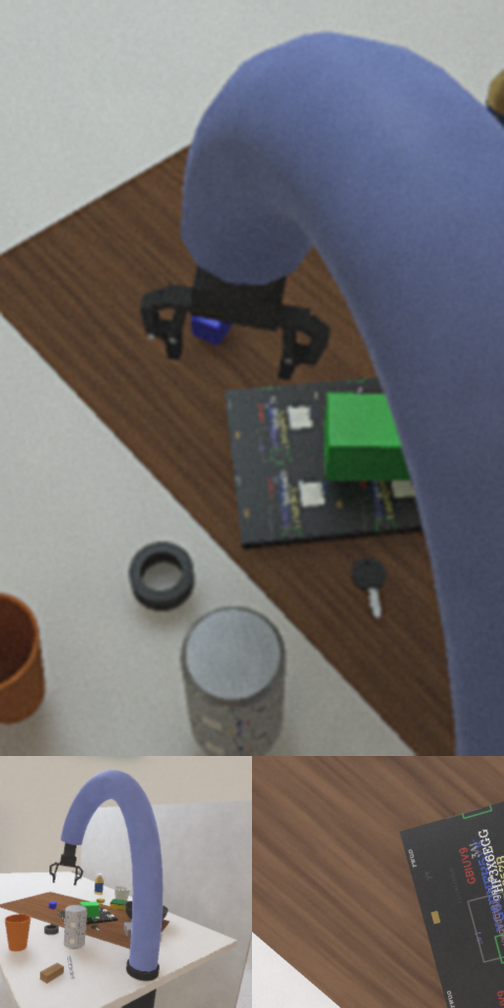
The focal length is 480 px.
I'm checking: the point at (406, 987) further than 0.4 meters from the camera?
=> Nope
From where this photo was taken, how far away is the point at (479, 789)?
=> 0.241 meters
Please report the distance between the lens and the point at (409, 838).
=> 0.238 meters
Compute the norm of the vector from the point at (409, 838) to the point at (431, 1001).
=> 0.086 meters
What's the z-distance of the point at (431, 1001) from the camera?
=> 0.249 meters
